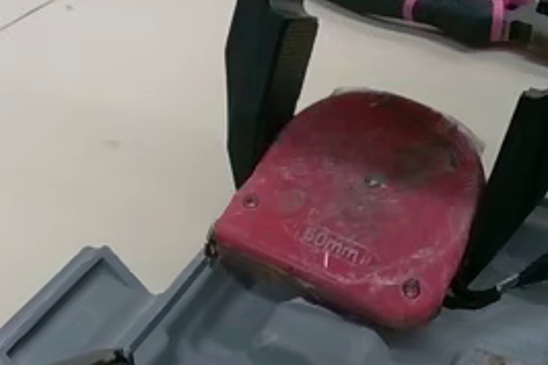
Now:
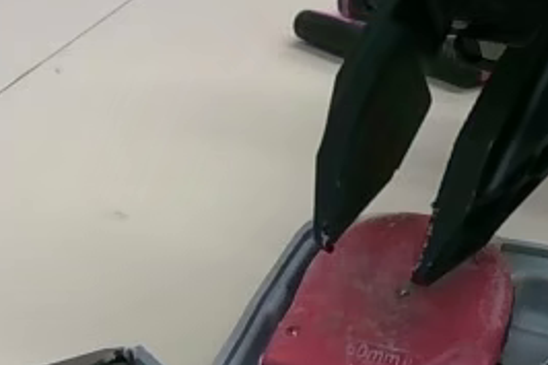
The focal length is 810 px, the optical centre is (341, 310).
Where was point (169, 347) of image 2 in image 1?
[145, 267]
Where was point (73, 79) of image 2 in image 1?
[84, 15]
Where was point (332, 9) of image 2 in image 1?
out of view
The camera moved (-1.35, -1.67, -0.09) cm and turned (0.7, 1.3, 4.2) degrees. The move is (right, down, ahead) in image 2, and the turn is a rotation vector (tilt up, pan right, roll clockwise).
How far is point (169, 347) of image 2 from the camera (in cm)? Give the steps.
Same point in image 1: (145, 267)
Lens distortion: small
Without the rotation = (145, 267) rotated by (-0.7, -1.3, -4.2) degrees = (123, 292)
Disparity in y = 292 - 347 = -55 px
Pixels from centre = 292 - 310 = -18 px
Depth = (focal length * move down - pixels from centre * move ahead) / disparity = (810 * (-1.67) - (-18) * (-0.09)) / (-55) = (-1352.7 - 1.62) / (-55) = -1354.32 / (-55) = 24.6 cm
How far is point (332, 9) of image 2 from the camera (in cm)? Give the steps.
Same point in image 1: out of view, so can't triangulate
Depth by eye ≈ 42.1 cm
